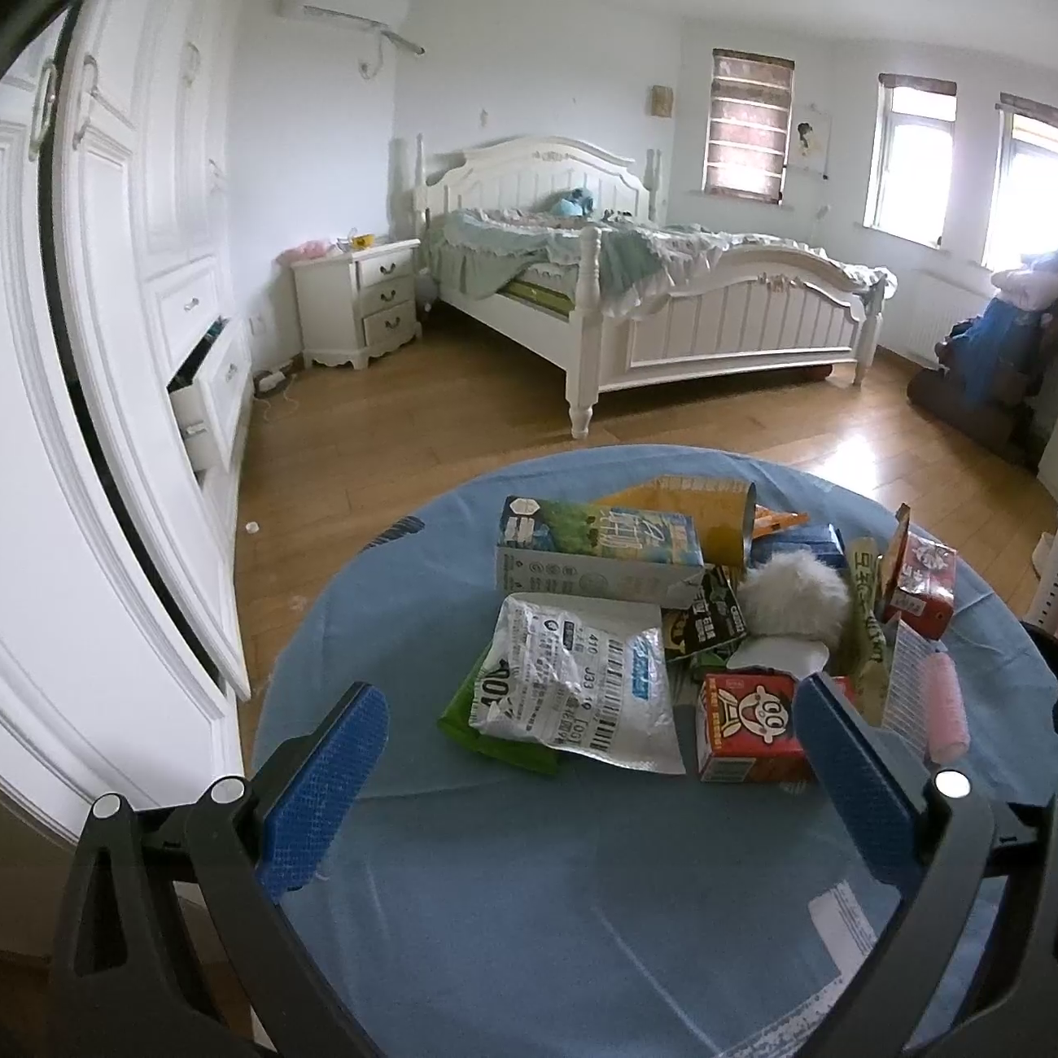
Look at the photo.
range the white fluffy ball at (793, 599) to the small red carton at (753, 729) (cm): 8.3
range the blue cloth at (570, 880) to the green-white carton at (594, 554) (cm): 16.3
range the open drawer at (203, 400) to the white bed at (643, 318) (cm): 135.5
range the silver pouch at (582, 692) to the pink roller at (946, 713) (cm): 21.0
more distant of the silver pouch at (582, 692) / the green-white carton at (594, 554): green-white carton
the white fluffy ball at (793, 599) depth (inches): 10.2
